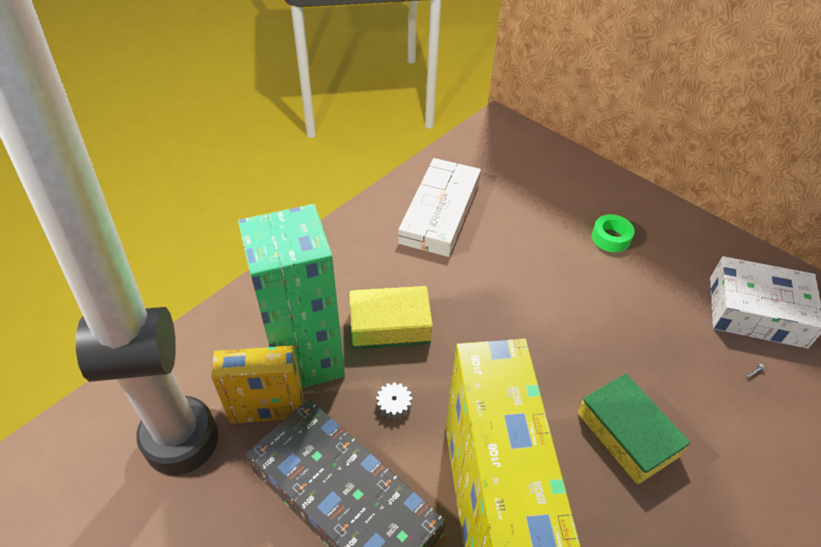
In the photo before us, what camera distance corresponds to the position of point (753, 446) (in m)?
0.678

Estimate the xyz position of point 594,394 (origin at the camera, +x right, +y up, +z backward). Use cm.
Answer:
(19.1, -12.6, -67.7)

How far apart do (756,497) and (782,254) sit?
0.357 metres

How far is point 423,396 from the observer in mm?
709

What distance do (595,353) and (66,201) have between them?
22.15 inches

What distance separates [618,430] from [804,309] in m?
0.282

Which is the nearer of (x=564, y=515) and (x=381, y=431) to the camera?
(x=564, y=515)

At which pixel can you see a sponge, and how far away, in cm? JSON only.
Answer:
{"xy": [633, 428], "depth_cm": 65.3}

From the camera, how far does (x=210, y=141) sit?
2039 millimetres

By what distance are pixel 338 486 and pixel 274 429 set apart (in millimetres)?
87

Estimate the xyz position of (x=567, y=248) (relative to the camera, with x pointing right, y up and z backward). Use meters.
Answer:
(0.205, 0.033, -0.855)

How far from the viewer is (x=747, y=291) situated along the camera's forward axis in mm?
758

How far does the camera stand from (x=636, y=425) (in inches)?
25.81

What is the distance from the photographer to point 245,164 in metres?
1.972

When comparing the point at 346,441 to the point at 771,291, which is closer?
the point at 346,441

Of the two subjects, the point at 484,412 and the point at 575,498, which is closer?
the point at 484,412

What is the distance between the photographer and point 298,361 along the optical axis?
672 millimetres

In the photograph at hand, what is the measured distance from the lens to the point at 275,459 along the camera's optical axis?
0.616m
